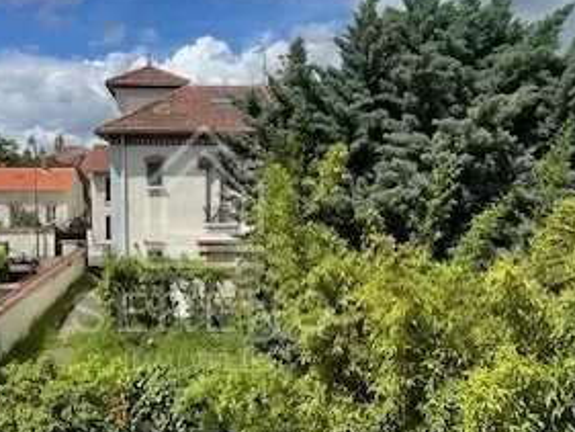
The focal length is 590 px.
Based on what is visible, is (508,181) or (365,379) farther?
(508,181)

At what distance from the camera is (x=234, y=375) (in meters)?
6.26

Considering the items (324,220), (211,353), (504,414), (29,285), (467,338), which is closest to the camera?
(504,414)

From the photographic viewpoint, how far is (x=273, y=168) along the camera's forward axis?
7630 mm

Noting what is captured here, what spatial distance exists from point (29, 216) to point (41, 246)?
911 centimetres

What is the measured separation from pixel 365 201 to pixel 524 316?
15.3ft

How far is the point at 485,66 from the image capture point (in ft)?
32.9

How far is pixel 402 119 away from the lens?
31.4ft

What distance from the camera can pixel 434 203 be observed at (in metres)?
8.40

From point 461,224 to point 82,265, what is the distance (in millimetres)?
19408

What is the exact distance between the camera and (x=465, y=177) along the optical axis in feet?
30.5

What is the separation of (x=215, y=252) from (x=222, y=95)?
5940 millimetres

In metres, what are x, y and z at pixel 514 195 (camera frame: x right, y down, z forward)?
(3.21, -0.27, 9.14)

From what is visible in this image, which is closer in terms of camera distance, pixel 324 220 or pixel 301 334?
pixel 301 334

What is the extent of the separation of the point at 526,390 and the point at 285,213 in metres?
3.41

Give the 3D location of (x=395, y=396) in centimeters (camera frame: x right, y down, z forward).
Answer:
(89, 154, 509)

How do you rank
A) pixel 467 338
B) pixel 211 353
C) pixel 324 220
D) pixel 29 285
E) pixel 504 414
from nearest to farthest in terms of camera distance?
pixel 504 414 < pixel 467 338 < pixel 324 220 < pixel 211 353 < pixel 29 285

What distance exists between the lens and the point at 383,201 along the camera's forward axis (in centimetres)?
893

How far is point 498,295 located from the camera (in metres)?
4.52

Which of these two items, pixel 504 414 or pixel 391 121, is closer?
pixel 504 414

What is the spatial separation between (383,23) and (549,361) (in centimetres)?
701

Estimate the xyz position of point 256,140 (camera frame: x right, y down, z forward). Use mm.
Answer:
(-590, -1299, 10363)

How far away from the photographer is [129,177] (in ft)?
57.3
